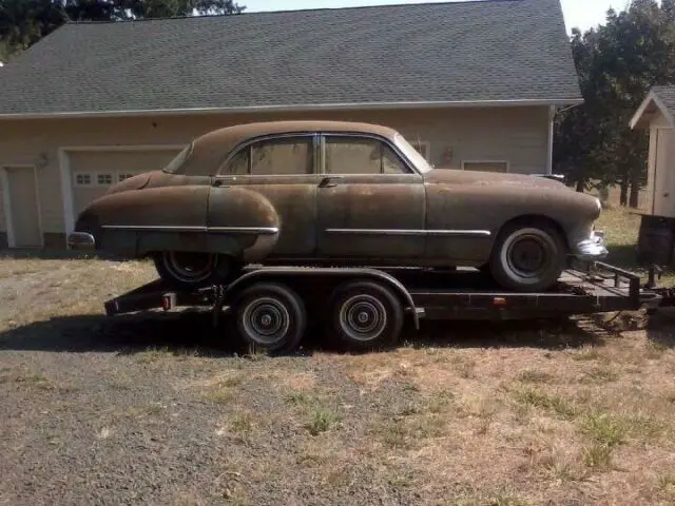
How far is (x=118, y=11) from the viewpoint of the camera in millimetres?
34188

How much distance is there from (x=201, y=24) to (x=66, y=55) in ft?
11.9

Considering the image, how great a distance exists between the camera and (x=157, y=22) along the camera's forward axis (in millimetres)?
18969

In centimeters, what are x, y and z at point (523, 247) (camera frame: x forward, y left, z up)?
(679, -187, 6)

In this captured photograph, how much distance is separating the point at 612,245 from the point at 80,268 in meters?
11.4

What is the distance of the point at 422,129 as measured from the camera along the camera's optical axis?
45.1 ft

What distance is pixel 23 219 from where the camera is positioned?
16.1 metres

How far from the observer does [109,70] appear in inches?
647

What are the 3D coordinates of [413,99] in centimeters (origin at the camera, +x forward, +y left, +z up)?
(1330, -151, 303)

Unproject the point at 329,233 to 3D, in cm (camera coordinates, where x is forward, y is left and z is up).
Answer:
(670, 8, 19)

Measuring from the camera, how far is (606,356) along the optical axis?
636cm

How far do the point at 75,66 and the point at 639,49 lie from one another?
24.8 metres

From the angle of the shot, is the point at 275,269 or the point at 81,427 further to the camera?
the point at 275,269

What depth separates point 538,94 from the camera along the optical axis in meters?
12.8

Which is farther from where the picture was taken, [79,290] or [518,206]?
[79,290]

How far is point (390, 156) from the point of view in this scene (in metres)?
6.88

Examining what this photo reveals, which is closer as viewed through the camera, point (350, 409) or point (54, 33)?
point (350, 409)

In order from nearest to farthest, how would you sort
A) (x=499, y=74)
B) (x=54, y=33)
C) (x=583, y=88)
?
1. (x=499, y=74)
2. (x=54, y=33)
3. (x=583, y=88)

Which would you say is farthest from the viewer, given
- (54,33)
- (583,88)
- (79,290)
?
(583,88)

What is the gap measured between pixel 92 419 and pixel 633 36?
105 ft

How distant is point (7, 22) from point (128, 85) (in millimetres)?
22913

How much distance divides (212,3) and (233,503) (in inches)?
1479

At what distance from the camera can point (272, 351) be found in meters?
6.61
